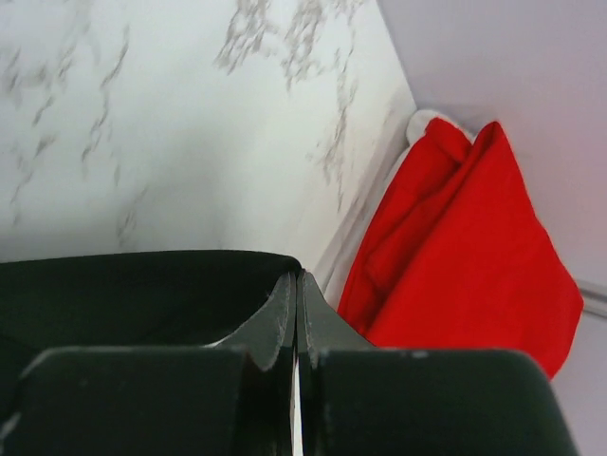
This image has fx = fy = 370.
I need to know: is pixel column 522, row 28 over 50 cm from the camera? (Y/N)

N

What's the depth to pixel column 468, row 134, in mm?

around 316 mm

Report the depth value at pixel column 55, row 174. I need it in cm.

around 15.9 cm

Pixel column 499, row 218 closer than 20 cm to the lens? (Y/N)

N

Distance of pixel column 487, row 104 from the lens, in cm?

around 29.5 cm

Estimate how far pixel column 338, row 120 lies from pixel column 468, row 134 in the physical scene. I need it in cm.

around 12.3 cm

